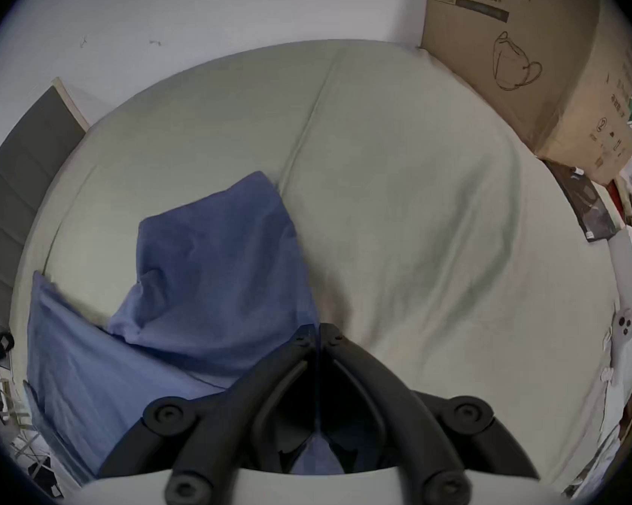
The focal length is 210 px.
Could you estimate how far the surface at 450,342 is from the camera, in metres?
0.126

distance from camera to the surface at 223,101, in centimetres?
28.0

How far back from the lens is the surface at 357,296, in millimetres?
146

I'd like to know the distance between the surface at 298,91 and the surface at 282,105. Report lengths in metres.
0.048

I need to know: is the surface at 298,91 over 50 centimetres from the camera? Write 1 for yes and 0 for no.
0

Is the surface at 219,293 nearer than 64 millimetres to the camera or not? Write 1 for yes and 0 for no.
0

